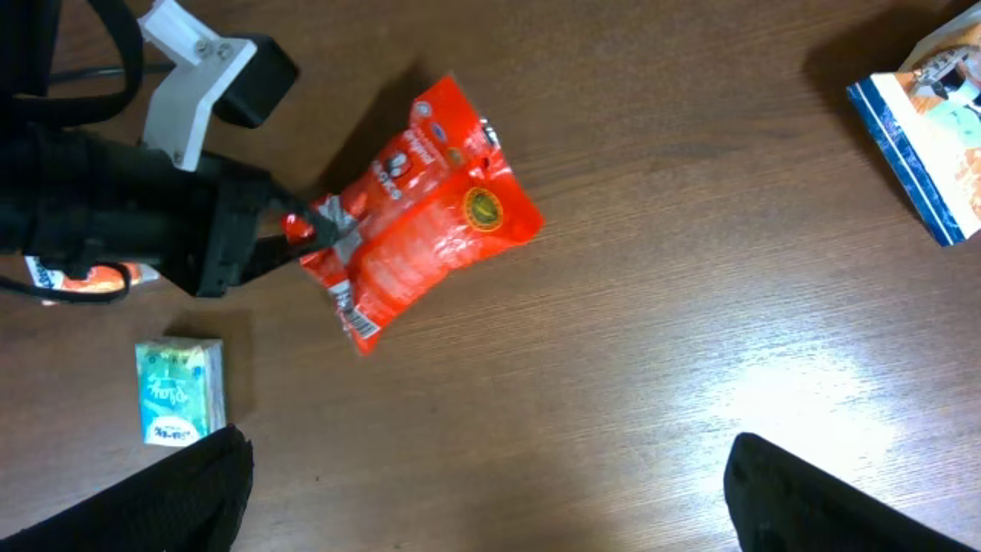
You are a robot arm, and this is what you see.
**Question:** quick check: the orange pack at pixel (437, 209) left or right of the tool tip
**Answer:** Left.

**Question:** Forward distance along the gripper's axis, fingertips to the orange pack at pixel (437, 209), in millimeters? Roughly is fine.
**Answer:** About 227 mm.

